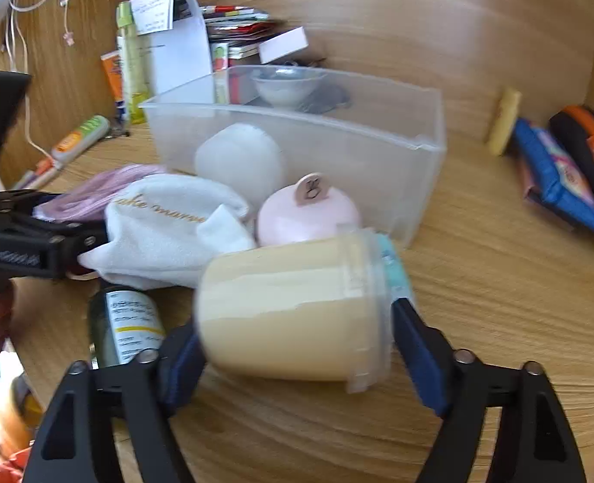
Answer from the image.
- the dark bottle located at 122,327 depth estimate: 9.2 cm
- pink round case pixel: 308,215
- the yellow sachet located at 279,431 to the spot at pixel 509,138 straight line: yellow sachet not found
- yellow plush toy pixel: not in view
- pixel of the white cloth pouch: 165,228
